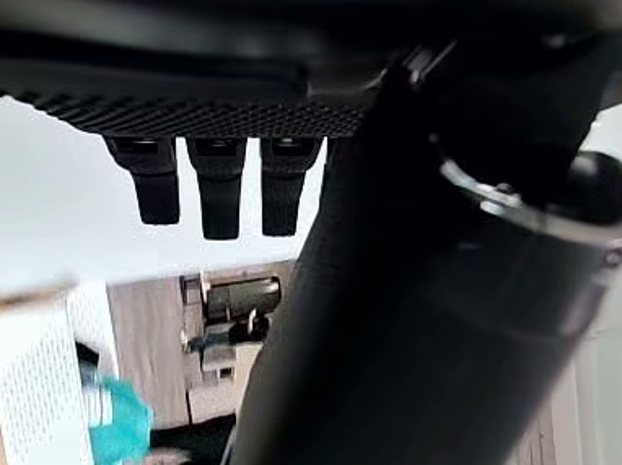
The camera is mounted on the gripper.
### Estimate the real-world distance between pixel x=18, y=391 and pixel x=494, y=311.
0.918 meters

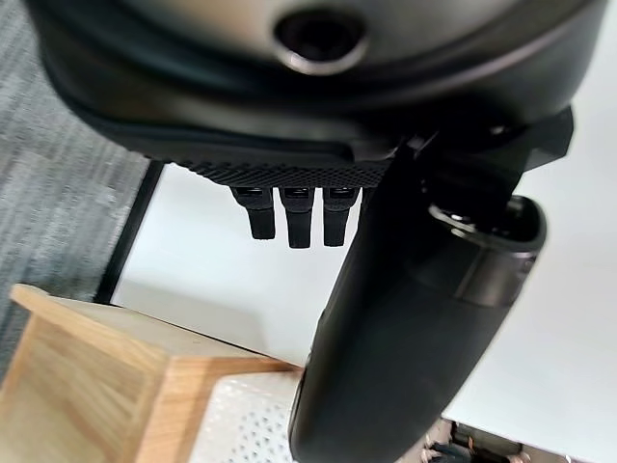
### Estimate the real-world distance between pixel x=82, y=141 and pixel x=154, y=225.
0.193 meters

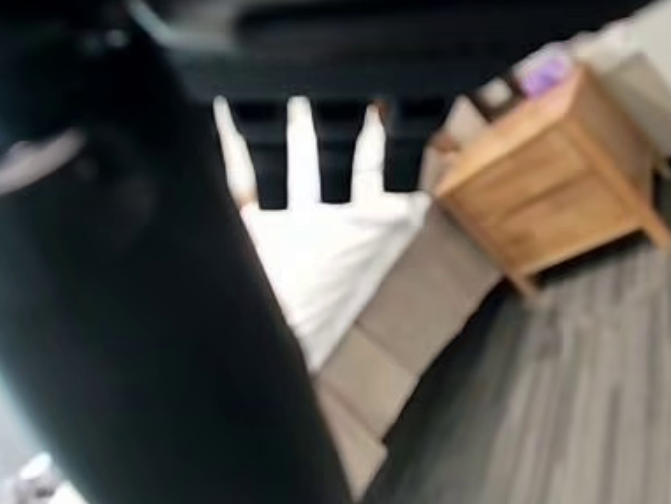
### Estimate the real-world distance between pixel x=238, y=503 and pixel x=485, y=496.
1.202 meters

